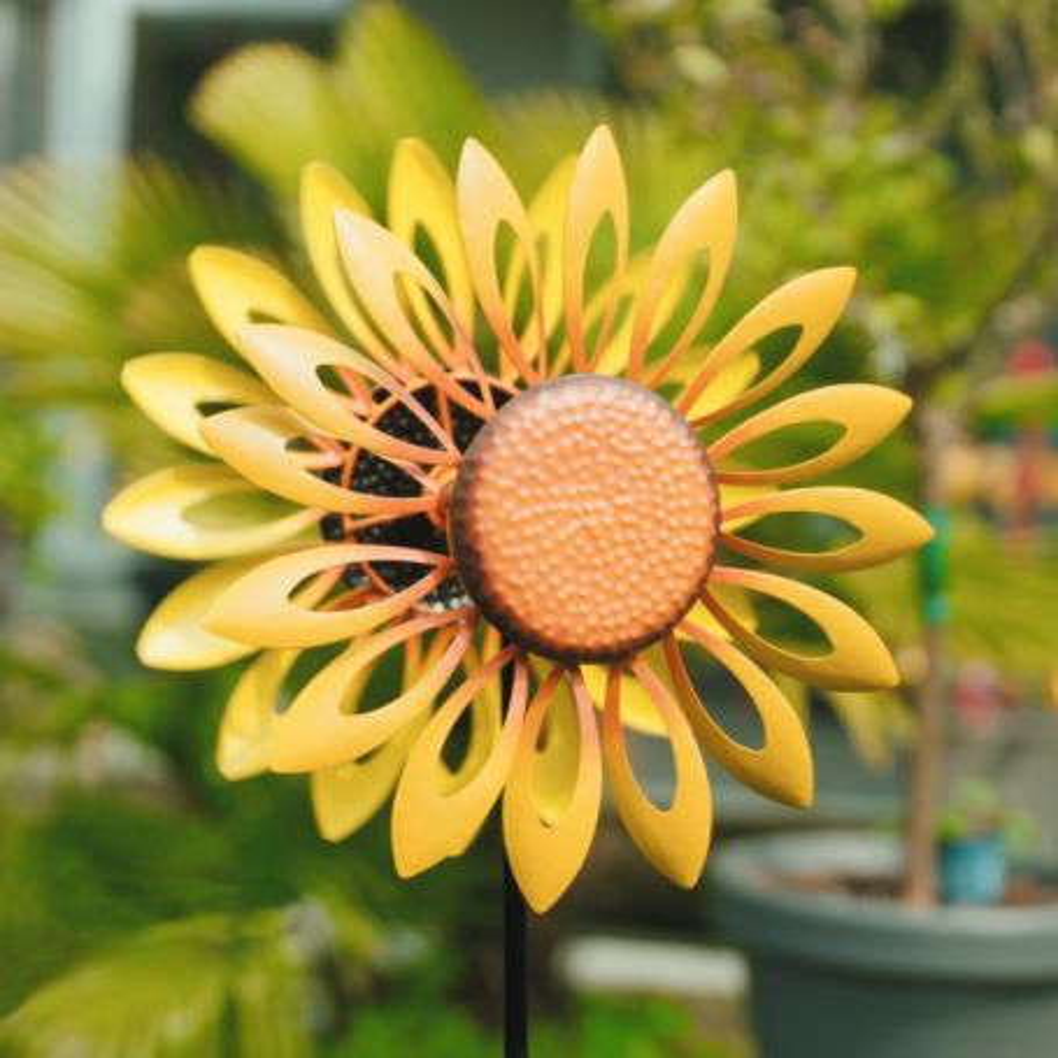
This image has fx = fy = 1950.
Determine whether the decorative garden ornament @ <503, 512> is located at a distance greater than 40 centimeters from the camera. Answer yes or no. yes
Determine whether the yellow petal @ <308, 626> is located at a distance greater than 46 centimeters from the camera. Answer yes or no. yes
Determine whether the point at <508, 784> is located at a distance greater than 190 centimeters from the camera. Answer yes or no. no
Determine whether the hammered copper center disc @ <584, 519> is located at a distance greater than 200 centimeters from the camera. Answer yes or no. no
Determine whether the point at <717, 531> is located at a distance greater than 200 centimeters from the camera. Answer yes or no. no
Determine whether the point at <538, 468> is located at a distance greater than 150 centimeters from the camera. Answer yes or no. no
